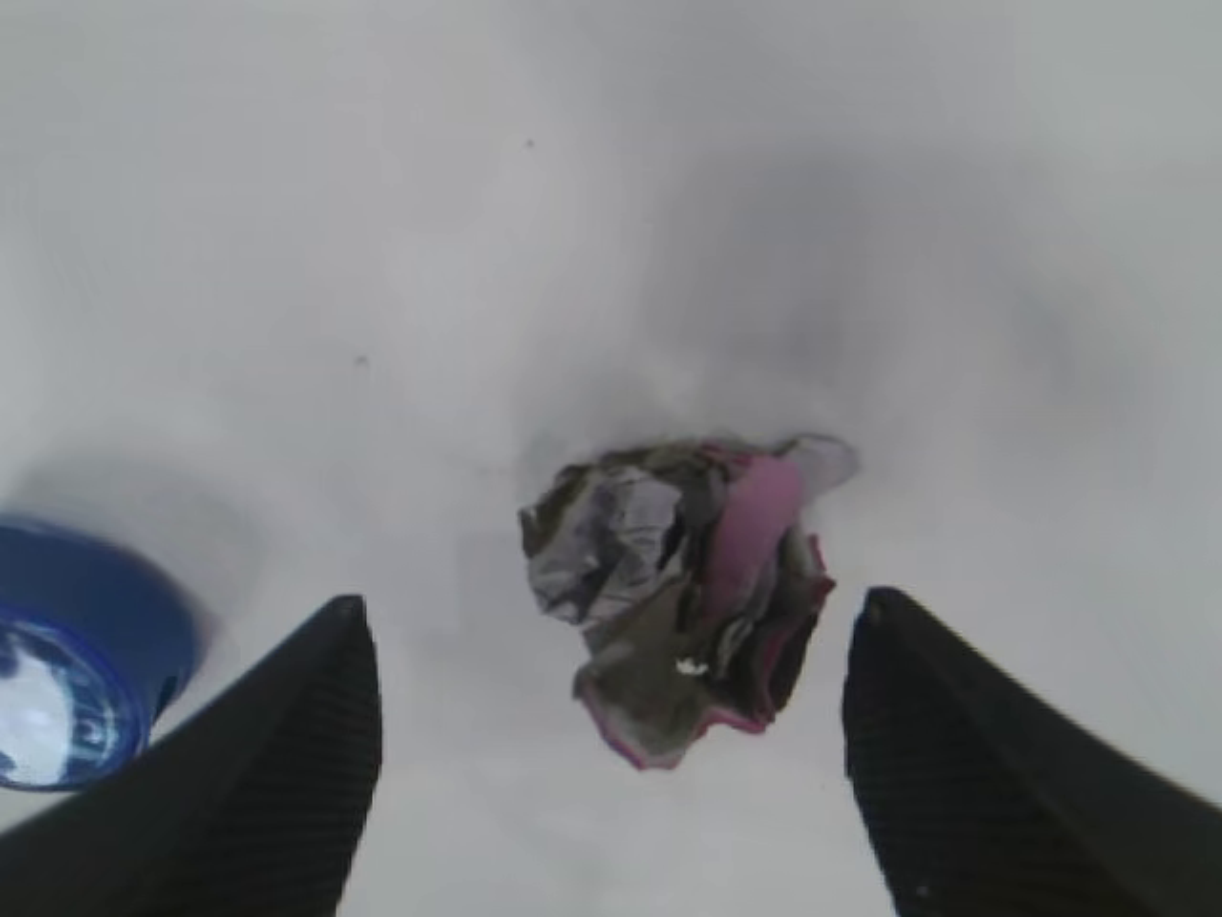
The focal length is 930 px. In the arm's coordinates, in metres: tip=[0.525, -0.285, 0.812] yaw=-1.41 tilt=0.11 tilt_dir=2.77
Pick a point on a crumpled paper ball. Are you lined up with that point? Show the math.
Crumpled paper ball: at (688, 585)
Going straight down, the gripper lands at: (606, 619)
Offset right in the picture ≈ 0.010 m
Offset up in the picture ≈ 0.006 m
Picture right, in the arm's axes = (cos(yaw), sin(yaw)) = (cos(-1.41), sin(-1.41)) = (0.160, -0.987)
Picture up, in the arm's axes = (-sin(yaw), cos(yaw)) = (0.987, 0.160)
Move = offset right × picture right + offset up × picture up = 0.010 × (0.160, -0.987) + 0.006 × (0.987, 0.160) = (0.008, -0.009) m
New position = tip + move = (0.525, -0.285) + (0.008, -0.009) = (0.533, -0.294) m
Length of the move = √(0.008² + (-0.009)²) = 0.012 m
Lined up (within 0.02 m)? 0.012 < 0.02, so yes
